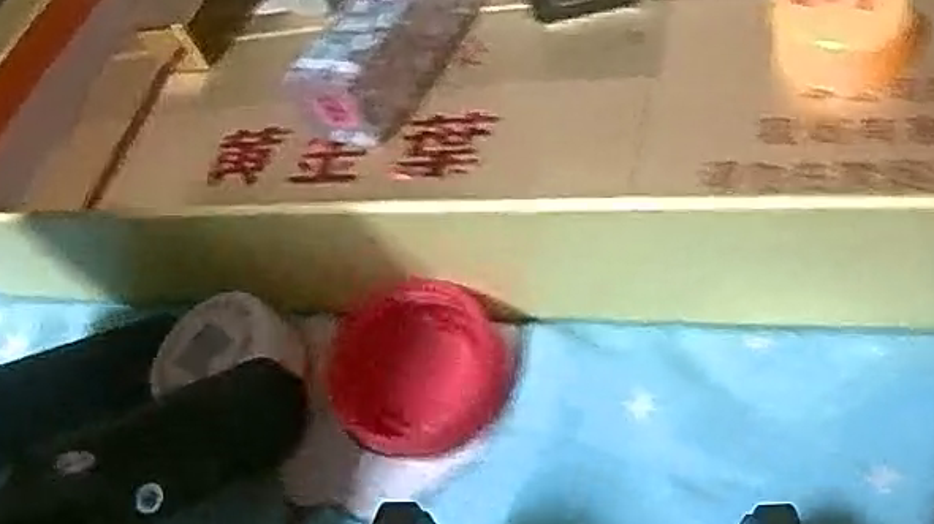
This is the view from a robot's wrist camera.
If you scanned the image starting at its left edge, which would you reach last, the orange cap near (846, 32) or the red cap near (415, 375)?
the orange cap

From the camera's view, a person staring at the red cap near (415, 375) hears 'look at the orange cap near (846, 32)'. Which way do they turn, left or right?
right

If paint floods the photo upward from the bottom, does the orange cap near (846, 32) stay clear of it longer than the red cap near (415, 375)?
yes

